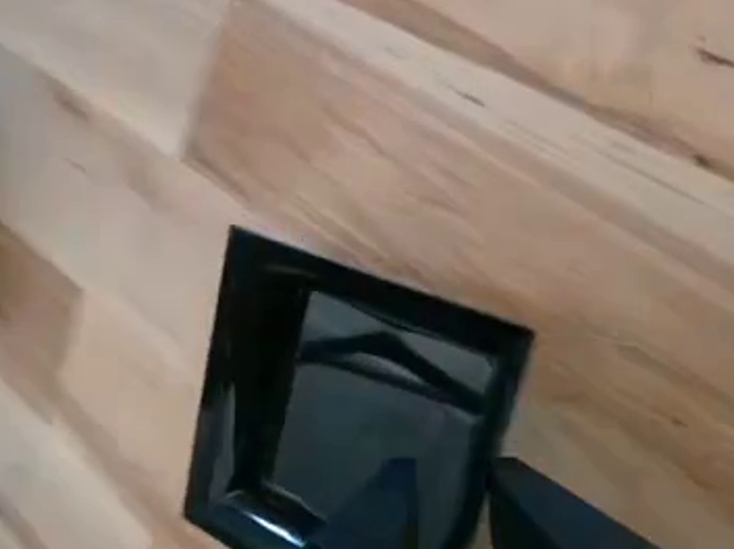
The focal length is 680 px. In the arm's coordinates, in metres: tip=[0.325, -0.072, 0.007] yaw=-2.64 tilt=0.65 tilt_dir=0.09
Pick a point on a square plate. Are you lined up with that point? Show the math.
Square plate: at (352, 460)
Where the gripper would land if it went straight down: (501, 463)
Error right in the picture ≈ -0.027 m
Error up in the picture ≈ -0.002 m
Picture right, in the arm's axes = (cos(yaw), sin(yaw)) = (cos(-2.64), sin(-2.64)) = (-0.877, -0.481)
Picture up, in the arm's axes = (-sin(yaw), cos(yaw)) = (0.481, -0.877)
Move = error right * picture right + error up * picture up = -0.027 * (-0.877, -0.481) + (-0.002) * (0.481, -0.877) = (0.023, 0.015) m
Target = tip + move = (0.325, -0.072) + (0.023, 0.015) = (0.348, -0.057) m
Length of the move = sqrt(0.023^2 + 0.015^2) = 0.027 m
Lined up (within 0.02 m)? 0.027 >= 0.02, so no
